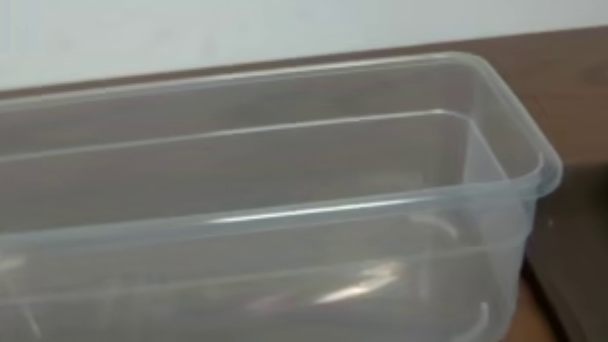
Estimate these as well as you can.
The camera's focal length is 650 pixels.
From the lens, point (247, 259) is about 251 mm away.
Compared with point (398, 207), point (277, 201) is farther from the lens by 136 mm.
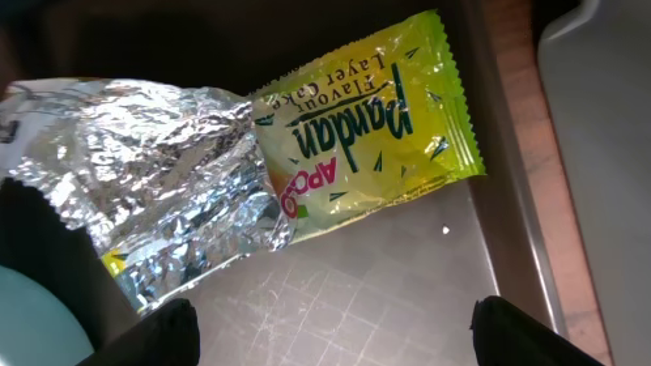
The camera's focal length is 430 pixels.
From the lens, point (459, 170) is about 141 mm away.
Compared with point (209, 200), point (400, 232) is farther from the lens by 25 mm.
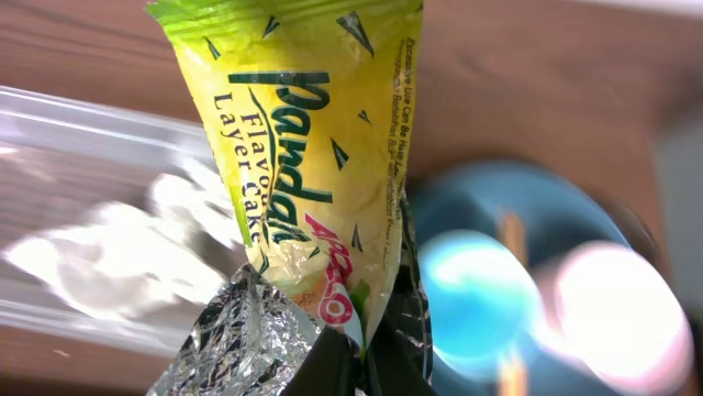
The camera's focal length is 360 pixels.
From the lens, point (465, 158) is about 338 mm away.
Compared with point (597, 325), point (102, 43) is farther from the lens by 129 mm.
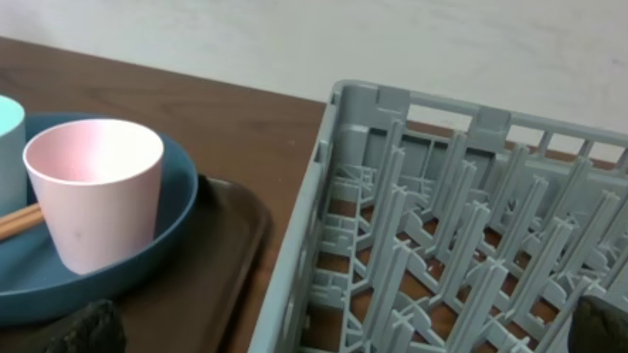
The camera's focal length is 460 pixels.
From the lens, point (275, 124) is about 537 mm away.
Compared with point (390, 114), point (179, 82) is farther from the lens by 202 mm.
